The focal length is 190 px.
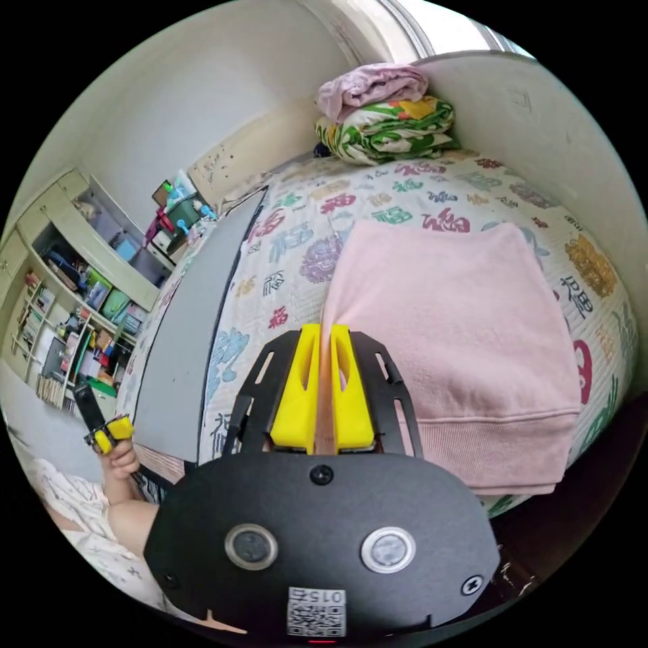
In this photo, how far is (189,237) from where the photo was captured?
1.526 meters

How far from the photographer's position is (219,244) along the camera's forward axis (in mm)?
833

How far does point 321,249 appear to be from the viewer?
0.457 meters

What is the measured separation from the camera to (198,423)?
1.013 ft

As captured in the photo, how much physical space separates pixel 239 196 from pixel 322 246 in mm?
1620

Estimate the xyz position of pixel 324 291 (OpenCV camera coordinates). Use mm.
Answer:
(-3, -79, 376)

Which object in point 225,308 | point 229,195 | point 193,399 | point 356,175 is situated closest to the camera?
point 193,399

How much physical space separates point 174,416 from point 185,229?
2.236 m

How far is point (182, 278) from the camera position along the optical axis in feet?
2.861

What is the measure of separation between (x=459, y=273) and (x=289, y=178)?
4.666 ft

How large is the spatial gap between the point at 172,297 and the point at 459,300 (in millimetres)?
1134

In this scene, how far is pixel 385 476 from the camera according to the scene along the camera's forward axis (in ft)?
0.145

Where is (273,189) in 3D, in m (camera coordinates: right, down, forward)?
(-0.363, -0.970, 1.088)

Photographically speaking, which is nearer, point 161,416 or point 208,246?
point 161,416

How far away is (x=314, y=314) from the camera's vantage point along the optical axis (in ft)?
1.164

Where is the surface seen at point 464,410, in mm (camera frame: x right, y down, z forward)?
(145, 83, 162)

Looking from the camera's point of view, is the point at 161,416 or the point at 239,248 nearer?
the point at 161,416

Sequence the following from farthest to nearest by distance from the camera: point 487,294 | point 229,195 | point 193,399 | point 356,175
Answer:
point 229,195
point 356,175
point 193,399
point 487,294

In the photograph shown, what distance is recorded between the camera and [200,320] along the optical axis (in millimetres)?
497

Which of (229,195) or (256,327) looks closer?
(256,327)

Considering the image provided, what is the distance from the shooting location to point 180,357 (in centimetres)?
44.0

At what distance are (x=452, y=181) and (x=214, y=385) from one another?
0.909 metres

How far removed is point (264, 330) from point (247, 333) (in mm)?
49
